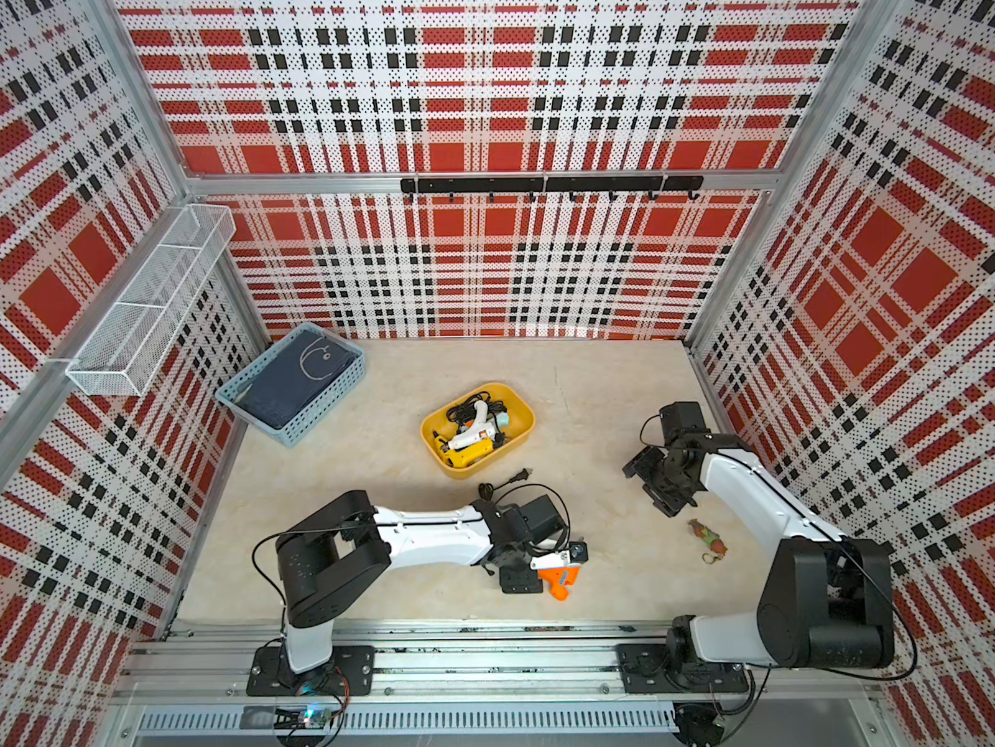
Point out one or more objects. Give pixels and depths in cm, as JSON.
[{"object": "dark blue folded cloth", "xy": [311, 360], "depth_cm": 109.3}]
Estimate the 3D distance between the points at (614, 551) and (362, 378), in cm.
69.9
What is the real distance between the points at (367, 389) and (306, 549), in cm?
68.4
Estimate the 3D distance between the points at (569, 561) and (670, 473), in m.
0.21
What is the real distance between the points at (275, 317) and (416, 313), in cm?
37.5
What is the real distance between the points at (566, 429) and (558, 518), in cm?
41.2
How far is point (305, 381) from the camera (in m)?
1.07
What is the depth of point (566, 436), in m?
1.06
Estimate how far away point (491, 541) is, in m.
0.59
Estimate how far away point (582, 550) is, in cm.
72.9
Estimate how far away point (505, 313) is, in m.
1.24
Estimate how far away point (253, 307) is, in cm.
119.1
